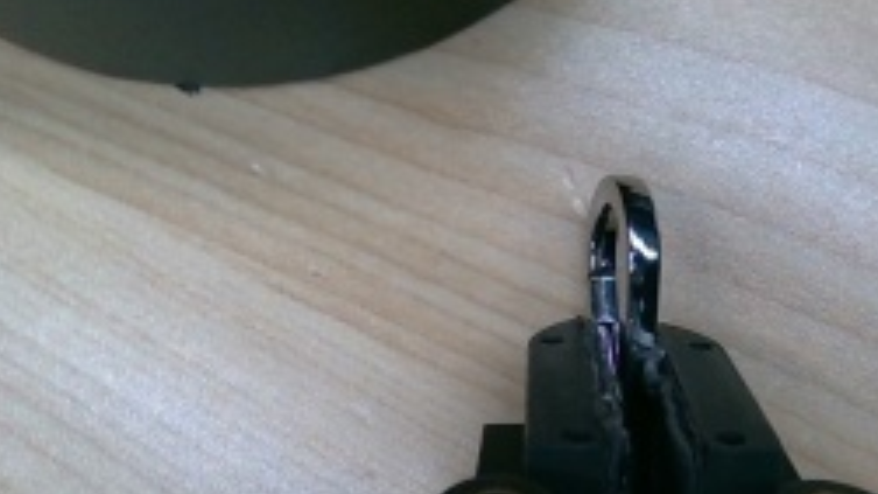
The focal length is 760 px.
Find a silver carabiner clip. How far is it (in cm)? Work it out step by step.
Position in the image: (624, 225)
Opposite edges: (624, 180), (624, 380)
Span in the image = 380 − 180 = 200 px
True span ≈ 2.3 cm
Depth = focal length × true span / span in the image = 760 × 2.3 / 200 = 8.7 cm
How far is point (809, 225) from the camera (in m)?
0.111
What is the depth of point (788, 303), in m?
0.112
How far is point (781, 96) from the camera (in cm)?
11.1
